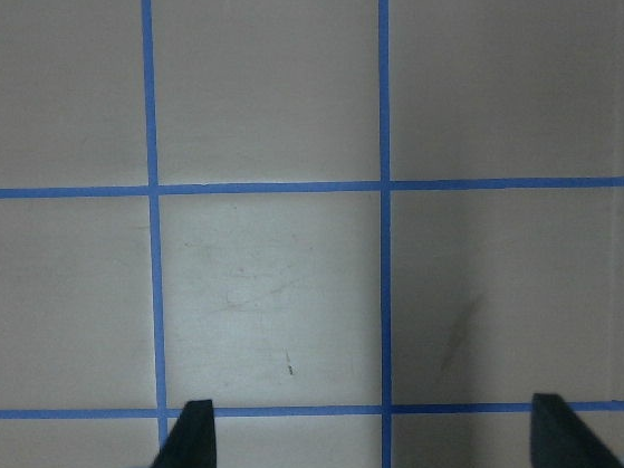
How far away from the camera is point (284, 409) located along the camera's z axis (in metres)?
0.558

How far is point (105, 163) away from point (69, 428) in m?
0.287

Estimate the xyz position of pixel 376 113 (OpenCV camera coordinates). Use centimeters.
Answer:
(6.6, -12.3, 52.5)

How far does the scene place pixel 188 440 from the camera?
0.124 m

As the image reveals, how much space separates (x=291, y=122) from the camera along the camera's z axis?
52.9 centimetres

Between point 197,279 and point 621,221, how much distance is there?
44.7 cm

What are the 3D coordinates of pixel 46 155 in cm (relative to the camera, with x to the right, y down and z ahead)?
(-27.4, -8.1, 54.1)

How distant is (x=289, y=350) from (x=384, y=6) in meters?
0.367

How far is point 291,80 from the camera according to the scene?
1.722 ft

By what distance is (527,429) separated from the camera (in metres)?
0.552

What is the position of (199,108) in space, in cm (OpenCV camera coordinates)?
(-11.5, -12.8, 53.1)

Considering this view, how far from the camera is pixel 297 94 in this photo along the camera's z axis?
20.72 inches

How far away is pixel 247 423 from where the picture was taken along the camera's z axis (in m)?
0.562

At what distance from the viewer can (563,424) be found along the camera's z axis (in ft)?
0.412

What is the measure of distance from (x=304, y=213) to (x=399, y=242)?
0.339ft

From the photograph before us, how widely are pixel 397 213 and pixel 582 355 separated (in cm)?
24.8

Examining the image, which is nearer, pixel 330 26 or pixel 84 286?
pixel 330 26

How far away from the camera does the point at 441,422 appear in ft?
1.820

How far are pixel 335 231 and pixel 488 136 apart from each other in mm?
185
